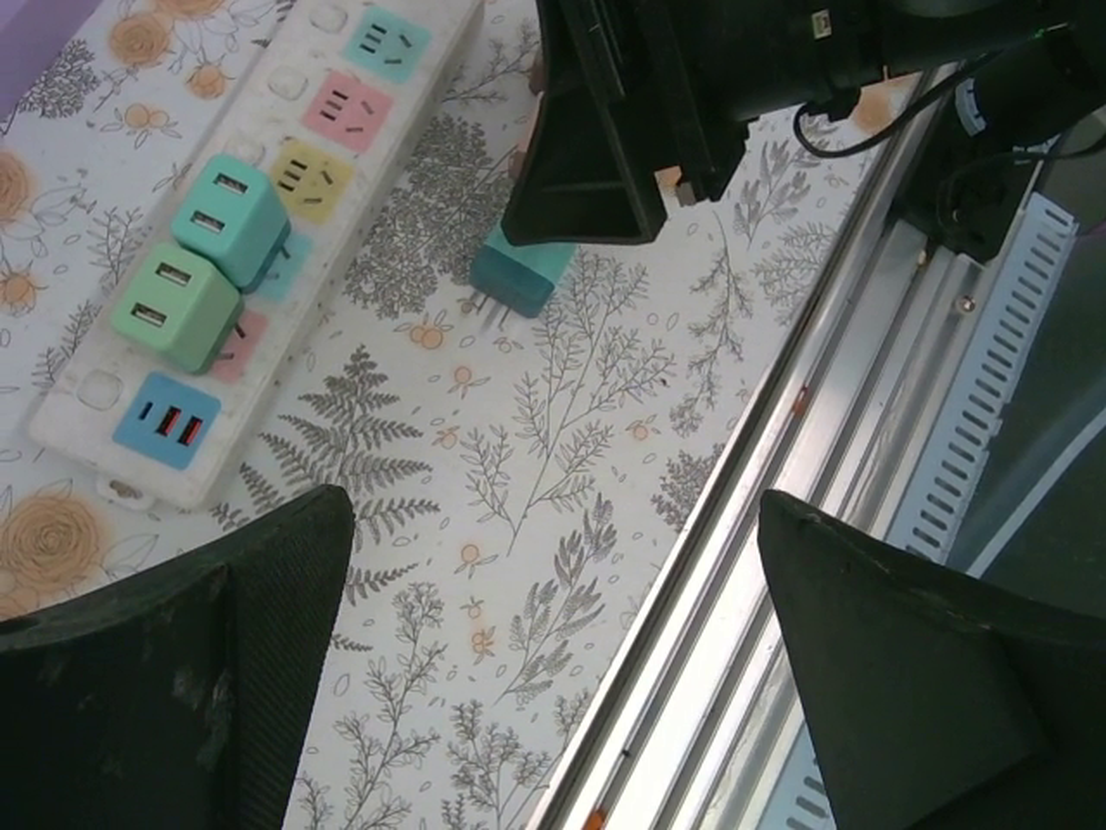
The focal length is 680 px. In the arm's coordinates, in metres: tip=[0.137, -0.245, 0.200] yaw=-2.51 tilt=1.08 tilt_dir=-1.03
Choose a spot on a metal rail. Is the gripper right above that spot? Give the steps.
Metal rail: at (813, 433)
Going straight down, the gripper lands at: (491, 530)
Error right in the image: about 0.177 m
Error up in the image: about 0.054 m
Image right, in the arm's axes = (cos(yaw), sin(yaw)) = (cos(-2.51), sin(-2.51)) = (-0.807, -0.590)
Image up, in the arm's axes = (-sin(yaw), cos(yaw)) = (0.590, -0.807)
Move = error right * image right + error up * image up = 0.177 * (-0.807, -0.590) + 0.054 * (0.590, -0.807) = (-0.111, -0.148) m
Goal = tip + move = (0.137, -0.245) + (-0.111, -0.148) = (0.026, -0.393) m
Length of the move = sqrt((-0.111)^2 + (-0.148)^2) = 0.185 m
Lined up (within 0.02 m)? 0.185 >= 0.02, so no
